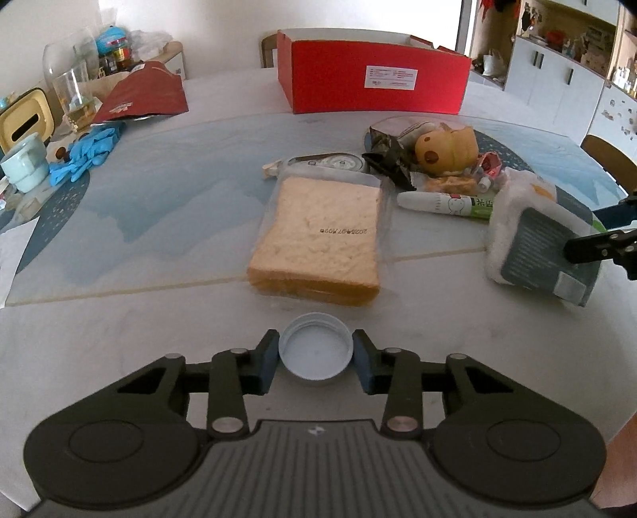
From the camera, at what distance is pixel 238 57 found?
102.8cm

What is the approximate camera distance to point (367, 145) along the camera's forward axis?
32.1cm

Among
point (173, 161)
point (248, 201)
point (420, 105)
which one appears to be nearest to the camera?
point (248, 201)

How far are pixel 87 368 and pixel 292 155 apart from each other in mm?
277

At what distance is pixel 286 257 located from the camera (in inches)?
7.13

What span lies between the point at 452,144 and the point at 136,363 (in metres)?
0.320

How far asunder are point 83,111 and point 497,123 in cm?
77.6

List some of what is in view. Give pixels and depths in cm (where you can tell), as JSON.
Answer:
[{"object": "open red box", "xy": [374, 76], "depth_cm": 34.7}, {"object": "mug", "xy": [24, 163]}, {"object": "red bag", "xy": [147, 92], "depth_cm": 40.4}, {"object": "white plastic lid", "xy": [317, 350], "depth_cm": 14.3}]

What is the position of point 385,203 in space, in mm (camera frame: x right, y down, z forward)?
(61, -54, 251)

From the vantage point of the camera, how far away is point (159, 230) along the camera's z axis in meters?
0.234

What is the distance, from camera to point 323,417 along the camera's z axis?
0.144 m

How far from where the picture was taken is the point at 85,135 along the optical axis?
14.85 inches

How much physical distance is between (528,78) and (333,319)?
282.6 cm

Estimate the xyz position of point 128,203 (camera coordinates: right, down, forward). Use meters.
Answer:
(-0.192, -0.064, 0.260)

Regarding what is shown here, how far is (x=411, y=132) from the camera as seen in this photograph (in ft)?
0.943

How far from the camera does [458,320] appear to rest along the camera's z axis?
178mm

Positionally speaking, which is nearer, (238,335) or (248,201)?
(238,335)

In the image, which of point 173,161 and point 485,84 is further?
point 485,84
